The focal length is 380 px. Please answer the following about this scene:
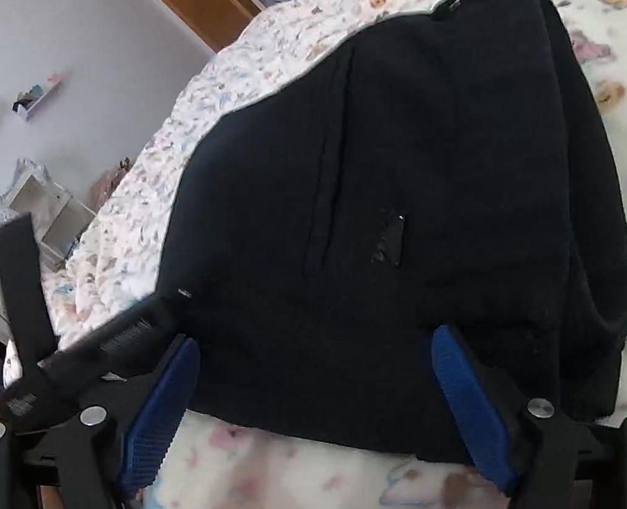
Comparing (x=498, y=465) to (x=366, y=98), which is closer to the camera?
(x=498, y=465)

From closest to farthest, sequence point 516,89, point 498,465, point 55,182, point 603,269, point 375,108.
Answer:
point 498,465 < point 603,269 < point 516,89 < point 375,108 < point 55,182

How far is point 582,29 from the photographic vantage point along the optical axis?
145 mm

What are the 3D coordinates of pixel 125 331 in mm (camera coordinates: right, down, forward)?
(-94, 39, 170)

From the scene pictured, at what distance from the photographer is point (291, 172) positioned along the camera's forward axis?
0.188 m

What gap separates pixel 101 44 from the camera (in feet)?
7.536

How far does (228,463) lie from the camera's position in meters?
0.139

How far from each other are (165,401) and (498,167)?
116mm

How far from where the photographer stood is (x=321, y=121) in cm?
18.5

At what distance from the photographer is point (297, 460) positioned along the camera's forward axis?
0.120m

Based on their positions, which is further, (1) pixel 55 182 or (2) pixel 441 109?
(1) pixel 55 182

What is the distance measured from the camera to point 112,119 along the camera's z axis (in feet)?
7.813

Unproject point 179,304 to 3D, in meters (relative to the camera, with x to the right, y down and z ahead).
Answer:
(-0.072, 0.027, 0.195)

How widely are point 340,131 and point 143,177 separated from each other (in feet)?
2.373

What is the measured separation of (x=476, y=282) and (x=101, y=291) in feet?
1.789

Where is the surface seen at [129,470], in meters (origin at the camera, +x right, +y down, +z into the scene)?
(-0.036, 0.043, 0.059)

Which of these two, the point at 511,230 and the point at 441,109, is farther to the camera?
the point at 441,109

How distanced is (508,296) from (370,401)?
52mm

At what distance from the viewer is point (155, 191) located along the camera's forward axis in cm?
65.4

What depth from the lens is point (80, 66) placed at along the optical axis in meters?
2.179

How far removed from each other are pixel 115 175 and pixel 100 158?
399 mm

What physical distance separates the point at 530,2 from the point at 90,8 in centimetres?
340.9

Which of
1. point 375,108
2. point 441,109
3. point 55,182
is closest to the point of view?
point 441,109
